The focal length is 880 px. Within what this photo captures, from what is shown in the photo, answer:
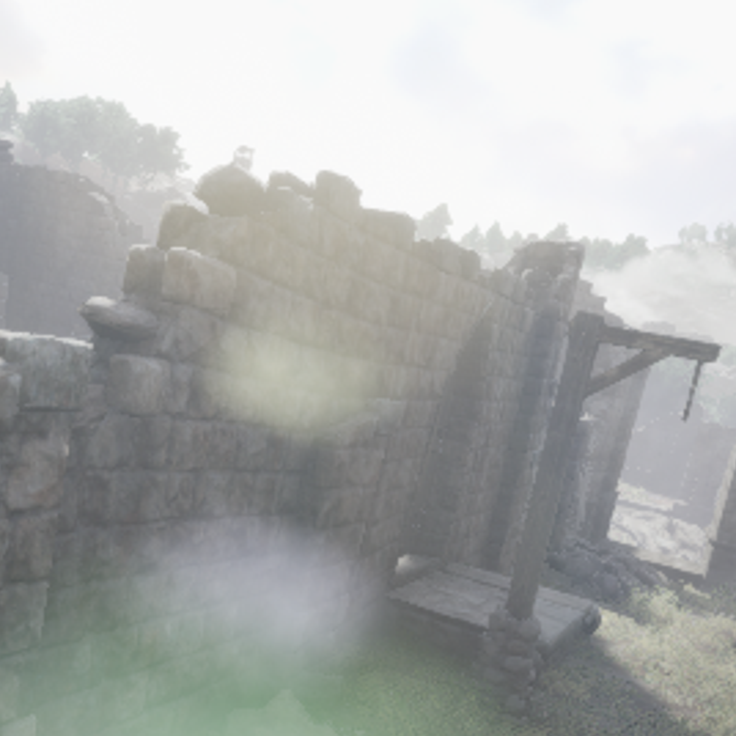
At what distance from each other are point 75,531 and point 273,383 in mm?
2661

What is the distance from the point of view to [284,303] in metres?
7.84

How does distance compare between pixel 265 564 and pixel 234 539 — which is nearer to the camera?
pixel 234 539

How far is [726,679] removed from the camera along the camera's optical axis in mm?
14466

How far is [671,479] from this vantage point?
69151mm

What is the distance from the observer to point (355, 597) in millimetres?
11102

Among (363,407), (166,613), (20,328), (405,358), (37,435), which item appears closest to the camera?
(37,435)

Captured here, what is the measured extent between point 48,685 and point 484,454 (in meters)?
10.8

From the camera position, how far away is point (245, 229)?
7.12 metres

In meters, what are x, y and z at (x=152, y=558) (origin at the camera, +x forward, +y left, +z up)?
(6.62, 1.70, -1.51)

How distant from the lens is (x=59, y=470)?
4961 mm

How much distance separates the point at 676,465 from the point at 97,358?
6797 cm

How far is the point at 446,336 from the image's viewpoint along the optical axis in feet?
39.8

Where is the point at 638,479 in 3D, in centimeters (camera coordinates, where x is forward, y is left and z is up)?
(6928, -2039, -892)

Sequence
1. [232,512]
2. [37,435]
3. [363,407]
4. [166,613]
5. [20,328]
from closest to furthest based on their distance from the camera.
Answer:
[37,435] < [166,613] < [232,512] < [363,407] < [20,328]

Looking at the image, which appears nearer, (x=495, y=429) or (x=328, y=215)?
(x=328, y=215)

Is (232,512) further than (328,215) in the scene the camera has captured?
No

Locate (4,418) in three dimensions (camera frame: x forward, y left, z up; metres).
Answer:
(4.54, 1.96, -0.28)

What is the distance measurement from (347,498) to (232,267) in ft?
11.1

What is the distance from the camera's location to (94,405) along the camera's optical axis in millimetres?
5833

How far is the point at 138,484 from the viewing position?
6.29m

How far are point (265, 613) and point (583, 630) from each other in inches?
300

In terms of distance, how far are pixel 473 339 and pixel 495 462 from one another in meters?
3.38
